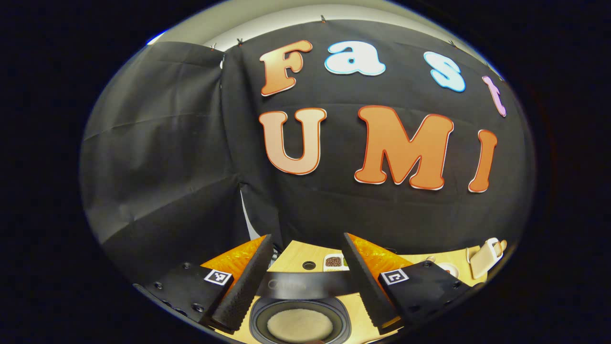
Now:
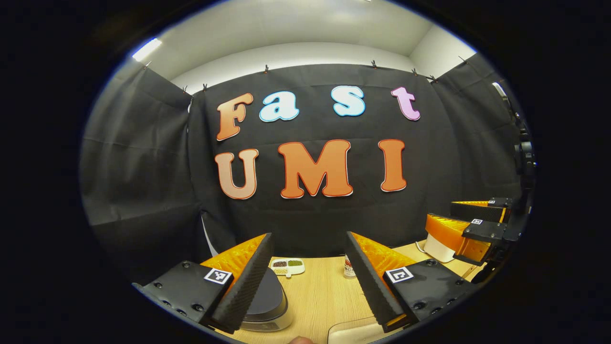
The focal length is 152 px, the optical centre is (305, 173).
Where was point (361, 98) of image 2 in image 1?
[458, 73]
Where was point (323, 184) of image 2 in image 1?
[413, 171]
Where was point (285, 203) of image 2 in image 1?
[357, 188]
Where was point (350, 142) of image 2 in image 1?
[453, 122]
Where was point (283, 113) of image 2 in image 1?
[362, 66]
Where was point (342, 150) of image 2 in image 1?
[444, 131]
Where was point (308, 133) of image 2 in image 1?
[401, 97]
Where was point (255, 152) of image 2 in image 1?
[321, 112]
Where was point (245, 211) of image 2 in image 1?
[300, 191]
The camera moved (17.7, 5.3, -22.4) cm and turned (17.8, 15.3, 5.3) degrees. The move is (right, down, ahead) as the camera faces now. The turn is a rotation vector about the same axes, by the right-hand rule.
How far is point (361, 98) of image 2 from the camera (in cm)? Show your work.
Same point in image 1: (458, 73)
Lens distortion: too large to triangulate
Estimated depth ≈ 74.5 cm
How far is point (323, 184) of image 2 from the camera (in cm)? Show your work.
Same point in image 1: (413, 171)
Lens distortion: too large to triangulate
Estimated depth ≈ 75.0 cm
